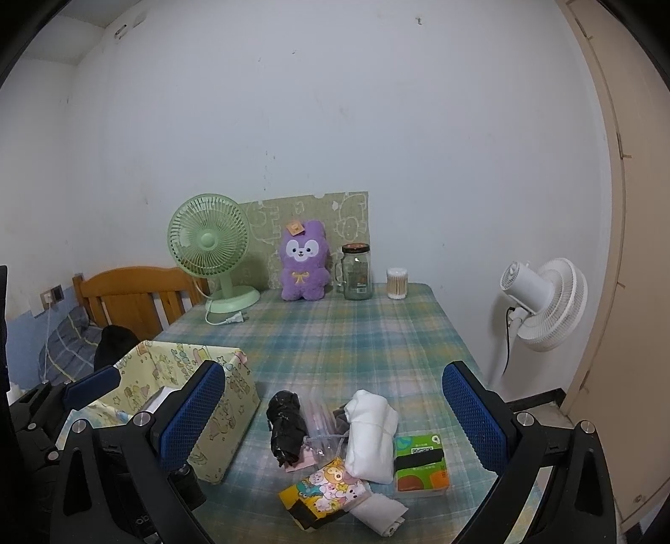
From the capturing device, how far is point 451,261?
0.763 m

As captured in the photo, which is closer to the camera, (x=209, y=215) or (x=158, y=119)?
(x=209, y=215)

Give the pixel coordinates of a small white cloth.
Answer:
(378, 511)

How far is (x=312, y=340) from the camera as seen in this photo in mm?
512

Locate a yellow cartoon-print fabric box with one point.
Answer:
[226,403]

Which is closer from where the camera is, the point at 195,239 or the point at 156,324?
the point at 195,239

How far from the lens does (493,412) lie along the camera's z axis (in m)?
0.066

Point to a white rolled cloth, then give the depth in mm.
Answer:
(372,433), 206 mm

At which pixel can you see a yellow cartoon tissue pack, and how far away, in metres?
[328, 492], 0.176 metres

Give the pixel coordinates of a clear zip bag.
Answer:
[324,425]

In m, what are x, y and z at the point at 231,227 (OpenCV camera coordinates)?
(-0.255, -0.113, 0.605)

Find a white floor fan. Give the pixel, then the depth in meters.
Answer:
[543,306], 0.558 meters

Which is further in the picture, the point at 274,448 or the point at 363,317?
the point at 363,317

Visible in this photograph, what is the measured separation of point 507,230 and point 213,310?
0.948 metres

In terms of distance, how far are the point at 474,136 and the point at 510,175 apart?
0.576 ft

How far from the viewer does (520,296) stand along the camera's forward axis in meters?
0.591

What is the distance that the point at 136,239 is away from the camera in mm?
817

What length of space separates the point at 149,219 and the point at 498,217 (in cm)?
122.9

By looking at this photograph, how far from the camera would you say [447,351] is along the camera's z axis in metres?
0.428

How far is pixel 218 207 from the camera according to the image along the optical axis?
0.582 m

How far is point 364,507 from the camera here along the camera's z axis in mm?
169

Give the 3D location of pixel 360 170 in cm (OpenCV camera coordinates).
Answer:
(7.4, -29.4, 71.4)

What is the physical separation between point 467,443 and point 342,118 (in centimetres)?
80.0
